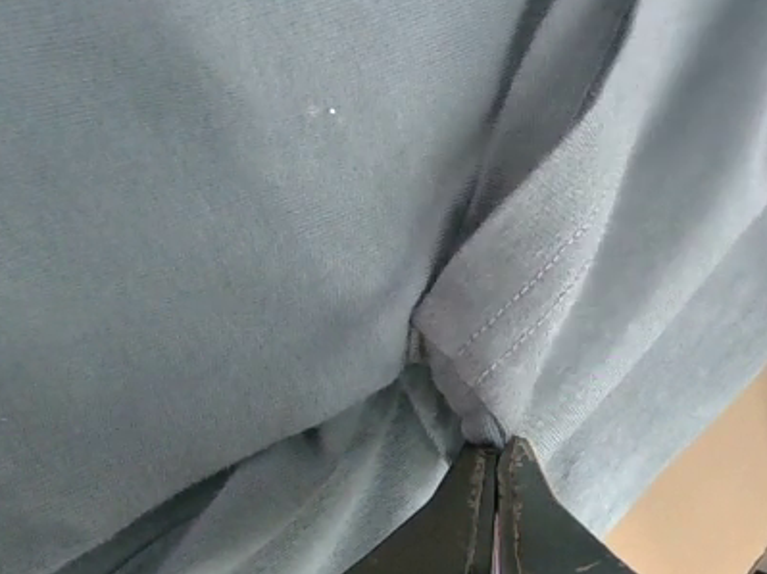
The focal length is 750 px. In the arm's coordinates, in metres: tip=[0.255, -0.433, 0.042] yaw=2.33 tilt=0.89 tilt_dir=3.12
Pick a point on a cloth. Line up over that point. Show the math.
Cloth: at (521, 311)
Spot straight below the gripper: (452, 435)
Offset right in the image ~ 0.008 m
Offset up in the image ~ 0.028 m
Image right, in the arm's axes = (cos(yaw), sin(yaw)) = (cos(2.33), sin(2.33)) = (-0.688, 0.725)
Image up, in the arm's axes = (-sin(yaw), cos(yaw)) = (-0.725, -0.688)
Move = offset right * image right + offset up * image up = 0.008 * (-0.688, 0.725) + 0.028 * (-0.725, -0.688) = (-0.026, -0.013) m
New position = tip + move = (0.255, -0.433) + (-0.026, -0.013) = (0.229, -0.446) m
Distance to move = sqrt((-0.026)**2 + (-0.013)**2) = 0.029 m
Already lined up (within 0.02 m)? 0.029 >= 0.02, so no
